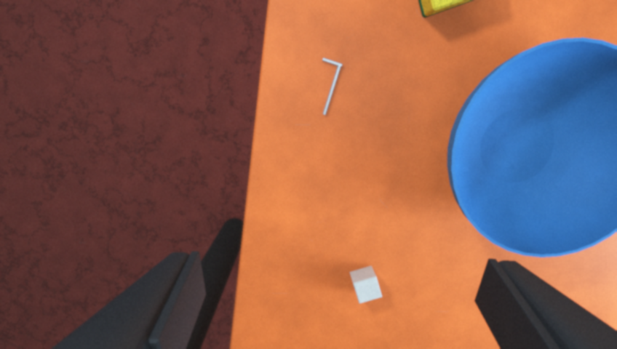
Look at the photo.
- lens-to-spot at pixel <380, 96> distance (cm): 35.4
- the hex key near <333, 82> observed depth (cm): 34.6
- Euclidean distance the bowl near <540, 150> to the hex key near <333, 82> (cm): 23.6
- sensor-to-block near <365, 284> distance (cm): 36.9
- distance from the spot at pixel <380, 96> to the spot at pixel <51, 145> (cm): 126.0
